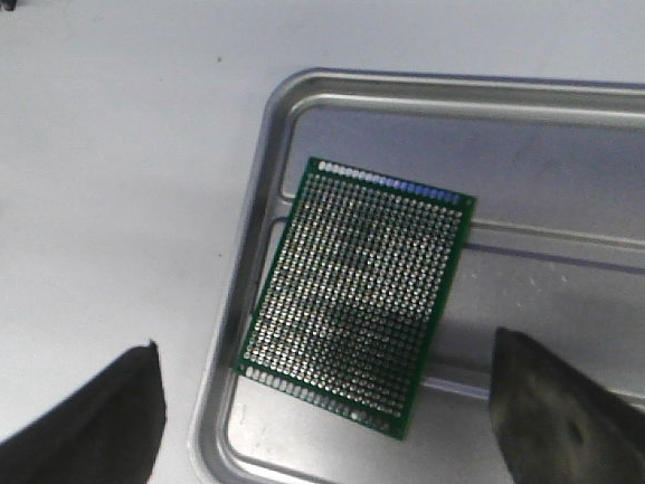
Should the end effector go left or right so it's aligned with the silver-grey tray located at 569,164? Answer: right
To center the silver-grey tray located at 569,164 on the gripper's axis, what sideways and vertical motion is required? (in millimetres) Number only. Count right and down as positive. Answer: 77, -28
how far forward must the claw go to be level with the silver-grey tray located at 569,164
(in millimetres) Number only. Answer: 76
